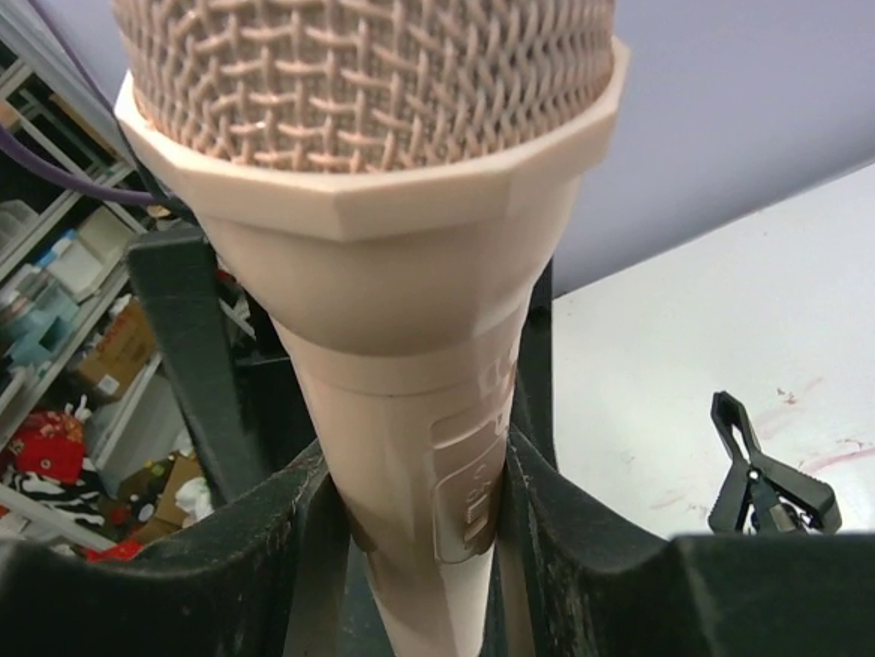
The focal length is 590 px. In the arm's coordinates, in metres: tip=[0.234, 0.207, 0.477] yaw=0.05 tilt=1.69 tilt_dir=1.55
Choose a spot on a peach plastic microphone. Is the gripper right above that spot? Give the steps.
Peach plastic microphone: pixel (378, 152)
Going straight down, the gripper lands: below the image
Gap right in the image: about 0.046 m
Gap up in the image: about -0.044 m (as if seen from straight overhead; perspective puts the point's pixel above the landing spot)
Image right, in the arm's axes = (cos(yaw), sin(yaw)) = (cos(0.05), sin(0.05)) = (0.999, 0.050)
Image up, in the arm's axes = (-sin(yaw), cos(yaw)) = (-0.050, 0.999)
Move = gap right * image right + gap up * image up = 0.046 * (0.999, 0.050) + (-0.044) * (-0.050, 0.999) = (0.048, -0.042) m
Target = tip + move = (0.234, 0.207) + (0.048, -0.042) = (0.282, 0.165) m
Distance to move = sqrt(0.048^2 + (-0.042)^2) = 0.064 m
Lined up (within 0.02 m)? 0.064 >= 0.02, so no
